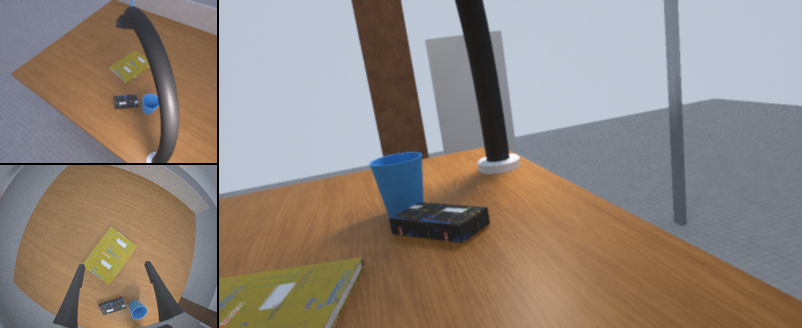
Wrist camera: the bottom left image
From where the picture was taken, the cup near x=138, y=311 is about 15.1 inches away.
The distance from the camera to the spot at x=127, y=184 is 19.5 inches.
The additional distance from the camera to the spot at x=174, y=215, beyond the box near x=112, y=305, is 4.2 inches.
For the spot at x=129, y=211 versus the spot at x=131, y=303, closer to the camera is the spot at x=131, y=303.
